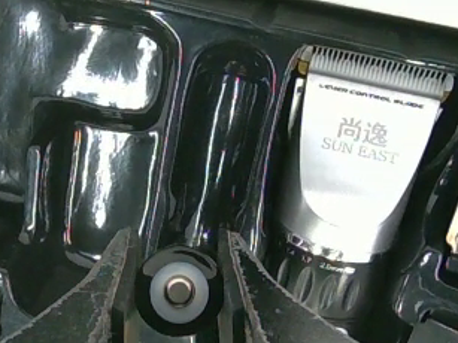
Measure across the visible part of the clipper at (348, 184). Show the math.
Real size ~ 3.6 cm
Edge pixels: (287, 162), (405, 205)
Size in pixels = sqrt((405 - 287)**2 + (205 - 162)**2) = 126 px
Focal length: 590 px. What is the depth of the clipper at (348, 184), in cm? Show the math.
Depth = focal length * real size / size in pixels = 590 * 3.6 / 126 = 16.9 cm
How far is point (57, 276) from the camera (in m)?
0.215
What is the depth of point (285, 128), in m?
0.170
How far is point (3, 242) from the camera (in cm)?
21.1
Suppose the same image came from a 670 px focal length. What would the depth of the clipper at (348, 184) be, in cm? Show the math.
Depth = focal length * real size / size in pixels = 670 * 3.6 / 126 = 19.1 cm
